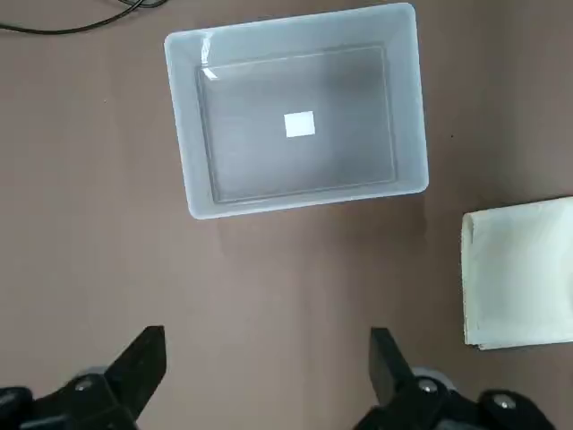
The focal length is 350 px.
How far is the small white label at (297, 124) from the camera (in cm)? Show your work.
True size ≈ 4.6 cm
Opposite edges: (285, 126), (313, 122)
Size in pixels = √((313 - 285)² + (126 - 122)²) = 28 px
Depth = focal length · true size / size in pixels = 350 · 4.6 / 28 = 57.5 cm
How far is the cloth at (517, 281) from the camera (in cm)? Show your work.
True size ≈ 23.0 cm
Opposite edges: (517, 206), (517, 345)
Size in pixels = 345 - 206 = 139 px
Depth = focal length · true size / size in pixels = 350 · 23.0 / 139 = 57.9 cm
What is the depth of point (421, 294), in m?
0.578
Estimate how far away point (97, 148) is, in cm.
55.8
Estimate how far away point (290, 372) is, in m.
0.593
